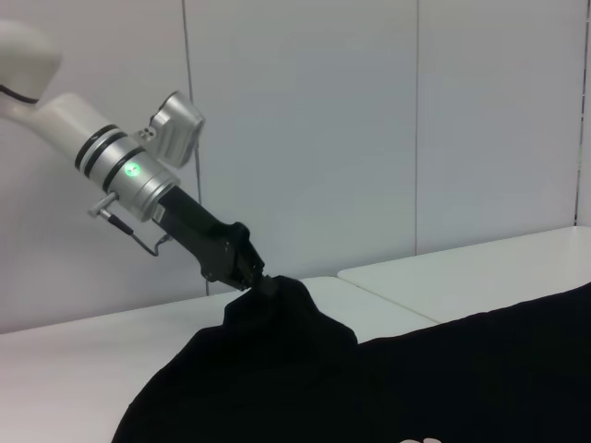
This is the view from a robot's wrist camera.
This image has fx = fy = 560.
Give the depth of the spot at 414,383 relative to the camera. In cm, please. About 52.3 centimetres.
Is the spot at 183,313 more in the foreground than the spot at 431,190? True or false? True.
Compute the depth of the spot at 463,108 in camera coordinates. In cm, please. About 97.8 centimetres.
